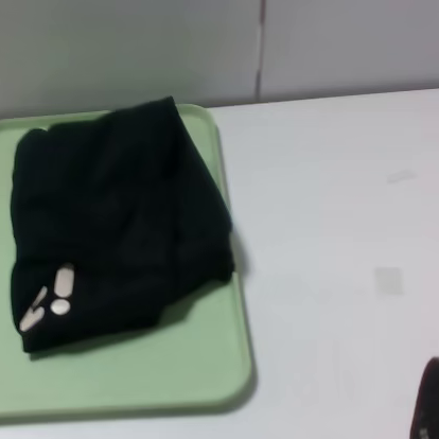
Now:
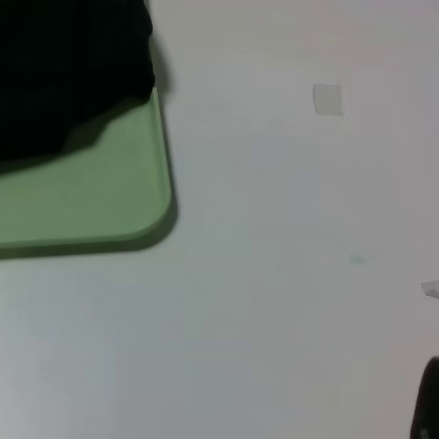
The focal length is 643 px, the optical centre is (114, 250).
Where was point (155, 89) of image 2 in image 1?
[235, 273]
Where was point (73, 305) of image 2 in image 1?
out of view
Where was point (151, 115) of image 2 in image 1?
[232, 294]
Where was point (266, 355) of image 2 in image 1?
out of view
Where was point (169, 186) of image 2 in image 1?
[250, 356]
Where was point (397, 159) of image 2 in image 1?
out of view
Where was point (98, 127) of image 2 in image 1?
[187, 305]
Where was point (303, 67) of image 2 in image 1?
[364, 251]
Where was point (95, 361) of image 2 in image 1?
out of view
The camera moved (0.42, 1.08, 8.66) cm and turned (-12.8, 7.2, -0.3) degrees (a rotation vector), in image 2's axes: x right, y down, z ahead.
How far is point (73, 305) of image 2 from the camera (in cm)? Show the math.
Same point in image 1: out of view, so can't triangulate
Estimated depth ≈ 38.8 cm
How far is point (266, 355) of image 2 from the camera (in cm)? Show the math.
Same point in image 1: out of view, so can't triangulate
Estimated depth ≈ 36.9 cm
